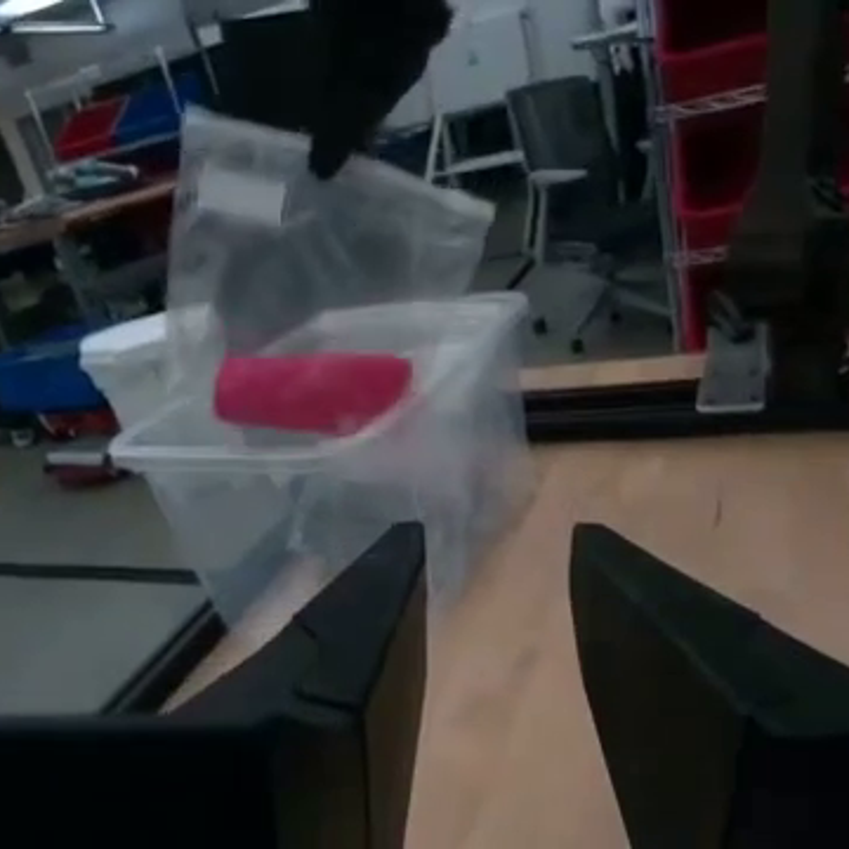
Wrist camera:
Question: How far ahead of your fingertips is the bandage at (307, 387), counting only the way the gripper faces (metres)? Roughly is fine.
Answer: Approx. 0.32 metres.

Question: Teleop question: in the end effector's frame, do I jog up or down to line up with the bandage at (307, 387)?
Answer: Down.

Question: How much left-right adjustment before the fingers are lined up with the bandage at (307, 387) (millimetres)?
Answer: Left 84 millimetres.

